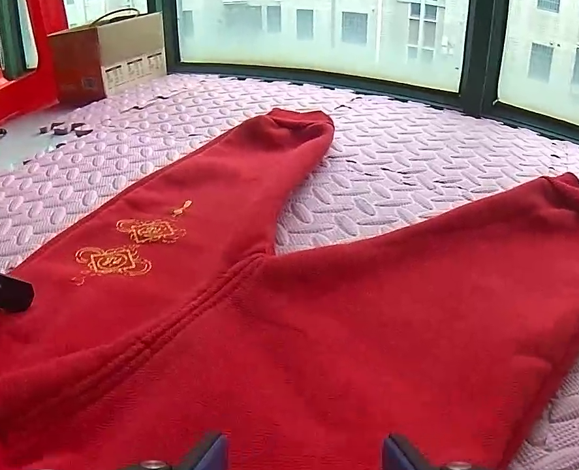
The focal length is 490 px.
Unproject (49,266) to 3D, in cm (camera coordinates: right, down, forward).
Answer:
(-15.9, 1.5, 29.5)

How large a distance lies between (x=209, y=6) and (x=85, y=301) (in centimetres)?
75.8

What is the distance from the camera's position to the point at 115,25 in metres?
0.75

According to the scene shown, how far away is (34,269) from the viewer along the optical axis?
290 millimetres

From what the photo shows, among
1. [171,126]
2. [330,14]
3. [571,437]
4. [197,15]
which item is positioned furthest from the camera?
[197,15]

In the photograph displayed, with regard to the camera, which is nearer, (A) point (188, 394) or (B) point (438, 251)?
(A) point (188, 394)

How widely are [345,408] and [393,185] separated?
274 millimetres

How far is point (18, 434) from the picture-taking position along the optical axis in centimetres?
15.9

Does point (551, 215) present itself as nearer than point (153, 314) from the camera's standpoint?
No

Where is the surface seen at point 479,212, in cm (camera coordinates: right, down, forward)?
(13.7, -2.0, 33.4)

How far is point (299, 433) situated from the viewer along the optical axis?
17.9 cm

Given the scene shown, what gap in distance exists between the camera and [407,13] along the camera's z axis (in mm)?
687

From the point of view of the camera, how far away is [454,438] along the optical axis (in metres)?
0.17

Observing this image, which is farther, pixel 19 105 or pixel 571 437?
pixel 19 105

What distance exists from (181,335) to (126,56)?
0.73 m

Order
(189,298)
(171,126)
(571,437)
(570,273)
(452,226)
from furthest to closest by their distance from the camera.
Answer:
1. (171,126)
2. (452,226)
3. (570,273)
4. (189,298)
5. (571,437)

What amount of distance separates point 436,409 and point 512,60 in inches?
24.25

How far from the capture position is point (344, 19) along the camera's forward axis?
0.74 m

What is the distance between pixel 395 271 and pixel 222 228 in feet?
0.40

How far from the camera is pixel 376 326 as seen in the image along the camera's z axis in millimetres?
242

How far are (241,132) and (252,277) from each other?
0.27 meters

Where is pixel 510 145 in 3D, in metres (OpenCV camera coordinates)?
(0.262, -0.117, 0.539)

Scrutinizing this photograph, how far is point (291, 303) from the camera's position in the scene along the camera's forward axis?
249 mm
